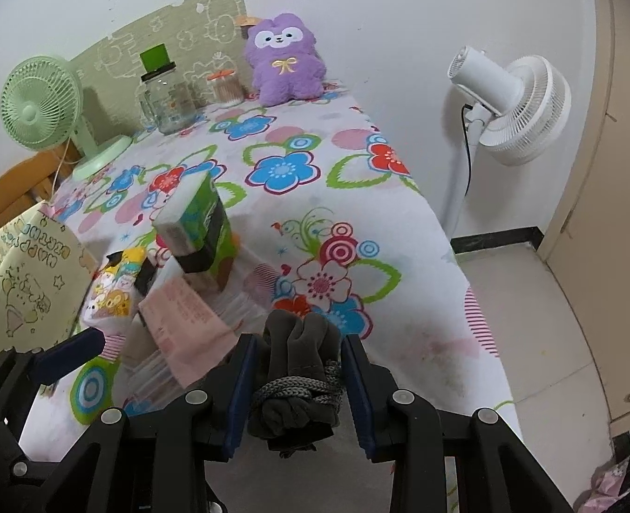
The range from the camera to point (152, 72) is 15.3 inches.
The actual distance between point (390, 35) and point (361, 128) is close to 15.2 inches.
Straight-line distance, point (205, 267) to point (86, 250): 6.7 inches.
The depth of point (205, 267) is 7.1 inches.
